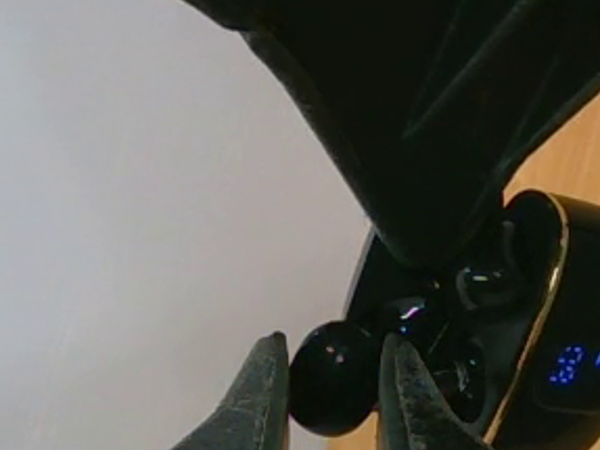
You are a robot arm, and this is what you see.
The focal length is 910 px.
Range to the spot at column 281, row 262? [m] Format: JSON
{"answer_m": 0.733}
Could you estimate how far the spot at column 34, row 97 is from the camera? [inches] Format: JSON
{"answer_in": 25.3}
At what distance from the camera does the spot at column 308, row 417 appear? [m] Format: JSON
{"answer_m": 0.142}
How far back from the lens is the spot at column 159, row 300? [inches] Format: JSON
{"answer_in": 27.2}
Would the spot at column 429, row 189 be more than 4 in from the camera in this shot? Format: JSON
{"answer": true}
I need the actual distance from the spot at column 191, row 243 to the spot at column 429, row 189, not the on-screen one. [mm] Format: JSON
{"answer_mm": 564}
